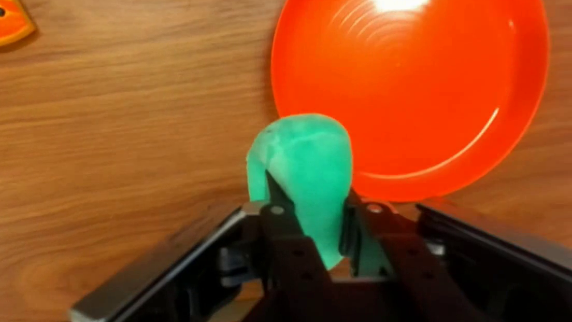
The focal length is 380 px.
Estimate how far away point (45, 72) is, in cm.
27.3
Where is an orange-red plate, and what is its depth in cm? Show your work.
Location: (412, 44)
Edge pixels: (272, 84), (544, 84)
Apparent span = 544 - 272 = 272 px
Physical span ≈ 19.5 cm
Depth = focal length · physical span / apparent span = 380 · 19.5 / 272 = 27.2 cm
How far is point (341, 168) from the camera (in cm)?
15.2
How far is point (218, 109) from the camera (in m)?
0.28
